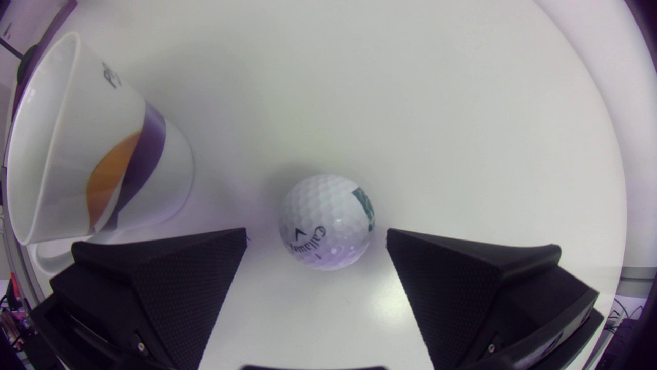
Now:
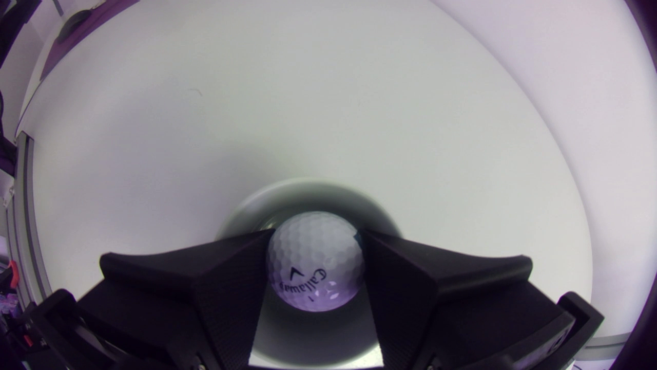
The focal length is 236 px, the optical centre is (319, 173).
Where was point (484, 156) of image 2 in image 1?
[429, 9]
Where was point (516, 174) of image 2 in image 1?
[493, 33]
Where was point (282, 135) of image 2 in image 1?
[146, 59]
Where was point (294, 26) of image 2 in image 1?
out of view
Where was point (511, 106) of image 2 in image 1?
out of view
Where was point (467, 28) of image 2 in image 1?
out of view
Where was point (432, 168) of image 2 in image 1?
[330, 27]
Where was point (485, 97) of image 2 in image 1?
out of view
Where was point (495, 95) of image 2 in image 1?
out of view
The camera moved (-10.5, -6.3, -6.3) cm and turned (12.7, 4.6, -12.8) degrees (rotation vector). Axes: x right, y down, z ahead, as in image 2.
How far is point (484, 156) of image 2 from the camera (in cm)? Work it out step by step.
In image 1: (429, 9)
Lens distortion: too large to triangulate
Depth by eye ~ 25.2 cm
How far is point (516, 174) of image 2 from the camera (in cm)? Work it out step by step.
In image 1: (493, 33)
Lens distortion: too large to triangulate
Depth by eye ~ 25.5 cm
